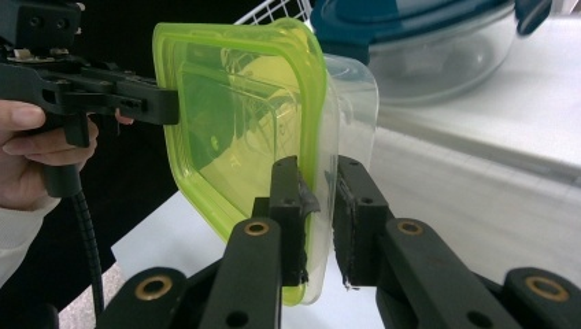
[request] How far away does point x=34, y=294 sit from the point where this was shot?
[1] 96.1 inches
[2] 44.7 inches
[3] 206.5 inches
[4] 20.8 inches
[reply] [2] 44.7 inches
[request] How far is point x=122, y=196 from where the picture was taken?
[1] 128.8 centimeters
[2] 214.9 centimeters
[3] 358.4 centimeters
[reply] [1] 128.8 centimeters
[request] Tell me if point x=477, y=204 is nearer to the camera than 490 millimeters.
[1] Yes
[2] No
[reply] [1] Yes
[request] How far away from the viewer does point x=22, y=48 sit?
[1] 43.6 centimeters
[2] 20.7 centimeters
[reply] [2] 20.7 centimeters
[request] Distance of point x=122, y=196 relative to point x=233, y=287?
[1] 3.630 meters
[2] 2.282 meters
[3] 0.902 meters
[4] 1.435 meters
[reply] [4] 1.435 meters
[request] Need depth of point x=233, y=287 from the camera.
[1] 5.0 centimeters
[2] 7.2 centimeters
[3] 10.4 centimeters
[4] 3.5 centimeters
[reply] [1] 5.0 centimeters
